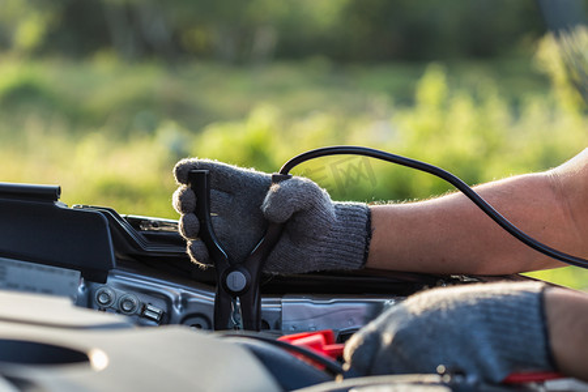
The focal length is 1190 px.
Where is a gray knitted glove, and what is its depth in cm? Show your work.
Position in the image: (457, 332)
Edges: (345, 348), (544, 324)
Apparent size = √((544 - 345)² + (348 - 324)²) = 200 px
Actual size ≈ 17.0 cm
Distance = focal length × actual size / apparent size = 1190 × 17.0 / 200 = 101.2 cm
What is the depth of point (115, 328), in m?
0.981
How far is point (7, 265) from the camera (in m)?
1.319
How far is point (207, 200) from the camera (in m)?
1.353
